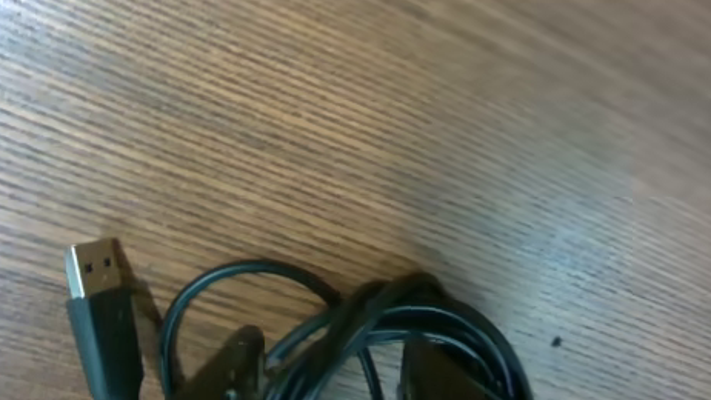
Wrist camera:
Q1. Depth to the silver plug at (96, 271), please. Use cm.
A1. About 12.1 cm

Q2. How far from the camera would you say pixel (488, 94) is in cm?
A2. About 14.2 cm

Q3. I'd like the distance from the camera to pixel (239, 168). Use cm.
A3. About 13.2 cm

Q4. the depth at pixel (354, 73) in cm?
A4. About 13.2 cm

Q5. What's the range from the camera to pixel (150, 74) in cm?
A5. About 12.1 cm

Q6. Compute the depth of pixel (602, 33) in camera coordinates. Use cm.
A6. About 14.5 cm

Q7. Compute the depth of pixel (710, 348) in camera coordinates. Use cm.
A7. About 18.6 cm

